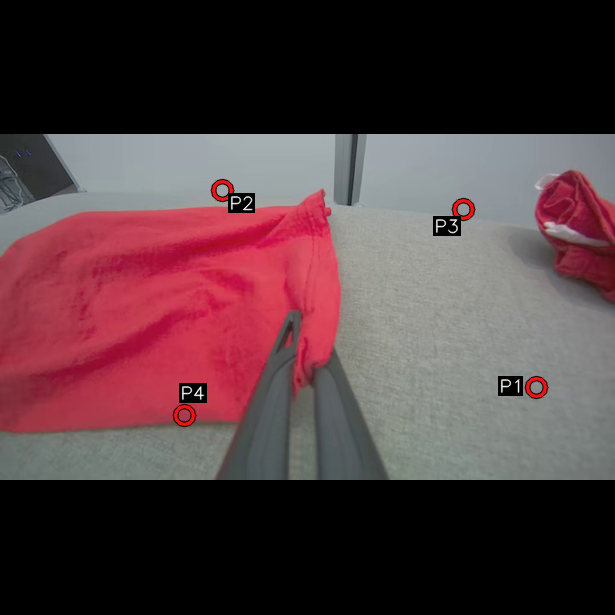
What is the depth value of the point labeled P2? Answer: 0.652 metres
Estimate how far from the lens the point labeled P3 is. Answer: 0.497 metres
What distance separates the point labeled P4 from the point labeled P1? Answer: 0.188 metres
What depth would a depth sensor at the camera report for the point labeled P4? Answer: 0.118 metres
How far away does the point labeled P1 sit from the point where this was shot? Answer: 0.122 metres
